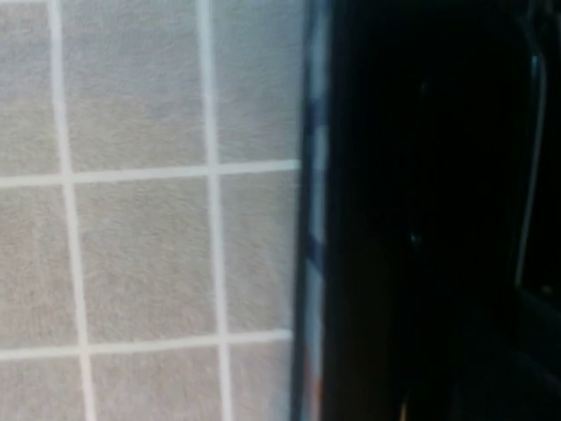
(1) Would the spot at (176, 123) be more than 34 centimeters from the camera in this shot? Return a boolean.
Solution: False
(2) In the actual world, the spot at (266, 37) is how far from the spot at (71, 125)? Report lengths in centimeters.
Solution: Approx. 5.7 centimeters.
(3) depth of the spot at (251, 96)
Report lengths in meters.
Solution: Approx. 0.140 meters.
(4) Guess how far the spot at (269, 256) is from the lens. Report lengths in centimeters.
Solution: Approx. 14.6 centimeters.
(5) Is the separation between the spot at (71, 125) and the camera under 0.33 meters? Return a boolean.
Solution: True
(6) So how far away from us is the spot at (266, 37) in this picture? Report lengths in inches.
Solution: Approx. 5.5 inches.
